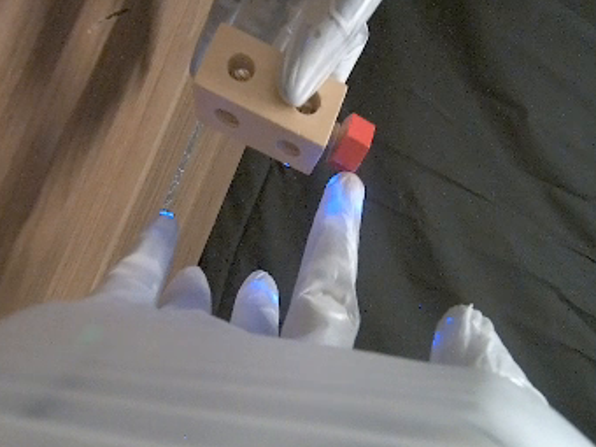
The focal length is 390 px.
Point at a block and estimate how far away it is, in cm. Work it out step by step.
Position in the image: (269, 100)
Edge pixels: (201, 66), (330, 133)
Size in pixels = sqrt((330 - 201)**2 + (133 - 66)**2) = 145 px
True size ~ 5.9 cm
Depth = focal length * true size / size in pixels = 390 * 5.9 / 145 = 15.9 cm
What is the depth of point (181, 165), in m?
0.408
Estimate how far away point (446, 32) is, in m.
0.716
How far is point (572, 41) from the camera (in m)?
0.731
